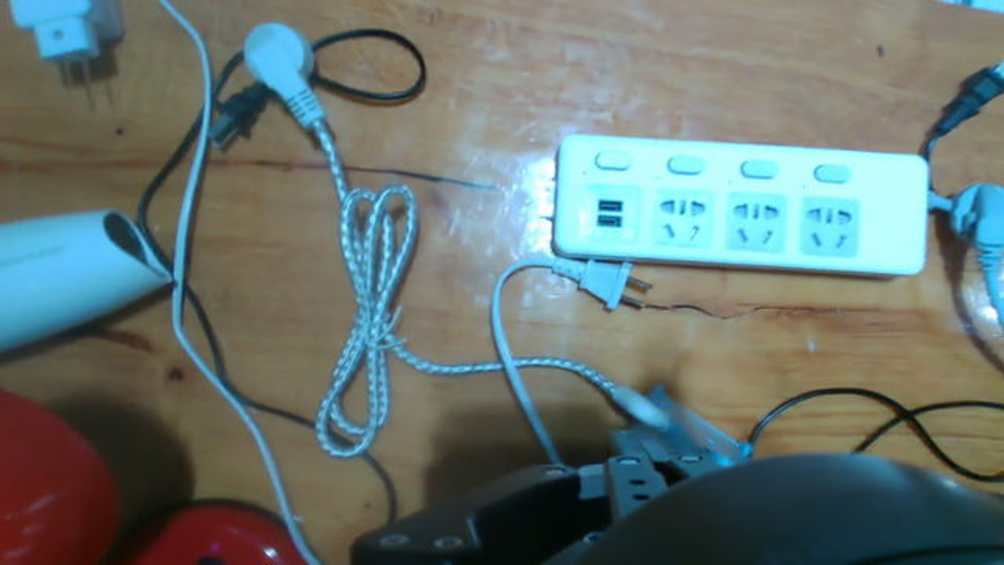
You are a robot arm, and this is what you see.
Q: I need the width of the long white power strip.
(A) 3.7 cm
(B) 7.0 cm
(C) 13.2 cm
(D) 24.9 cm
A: B
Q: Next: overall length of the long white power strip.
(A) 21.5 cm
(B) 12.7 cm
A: A
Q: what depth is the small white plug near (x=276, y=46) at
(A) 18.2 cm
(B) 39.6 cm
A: B
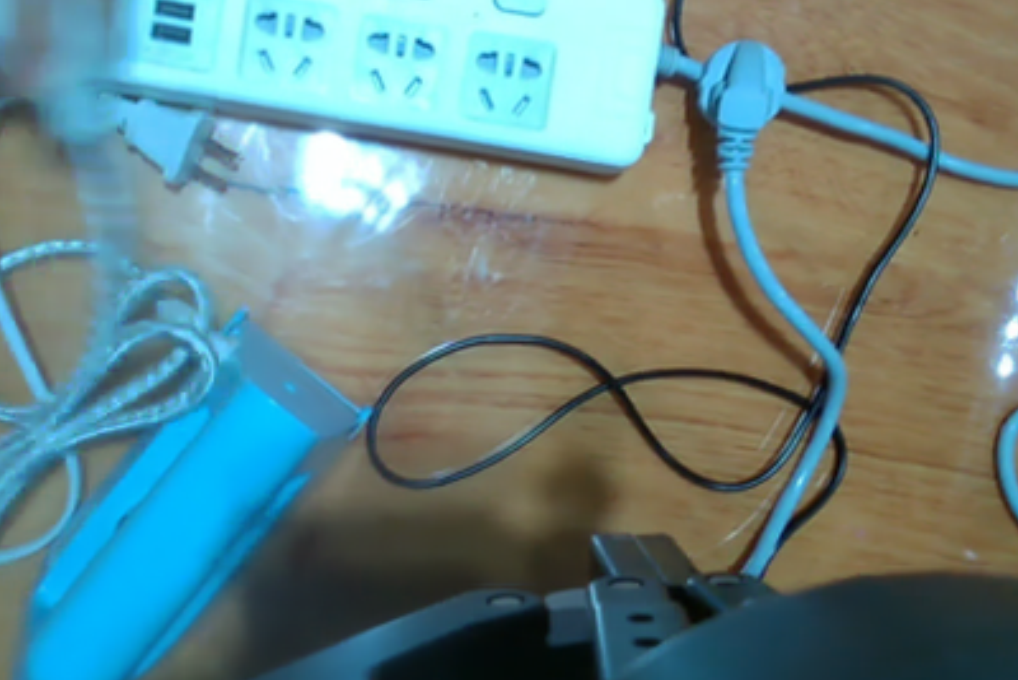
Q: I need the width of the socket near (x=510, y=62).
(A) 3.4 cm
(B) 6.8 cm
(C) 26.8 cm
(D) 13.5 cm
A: A
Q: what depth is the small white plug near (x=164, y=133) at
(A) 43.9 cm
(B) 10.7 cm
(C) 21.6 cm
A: A
